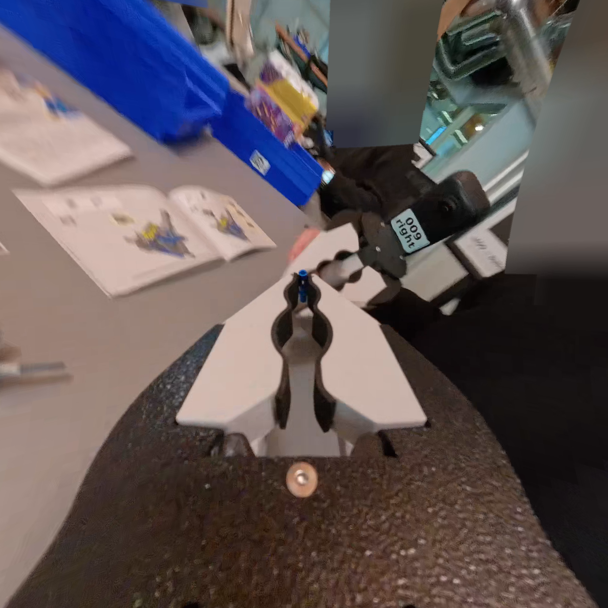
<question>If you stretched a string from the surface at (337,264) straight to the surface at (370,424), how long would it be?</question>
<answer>About 181 millimeters.</answer>
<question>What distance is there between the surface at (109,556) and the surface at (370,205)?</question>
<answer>About 1067 millimeters.</answer>
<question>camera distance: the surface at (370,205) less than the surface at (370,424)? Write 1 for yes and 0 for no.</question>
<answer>0</answer>
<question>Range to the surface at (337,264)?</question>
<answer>About 232 millimeters.</answer>
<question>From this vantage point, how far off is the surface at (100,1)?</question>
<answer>About 277 millimeters.</answer>
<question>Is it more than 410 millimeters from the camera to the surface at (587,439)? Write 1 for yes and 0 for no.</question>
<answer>0</answer>
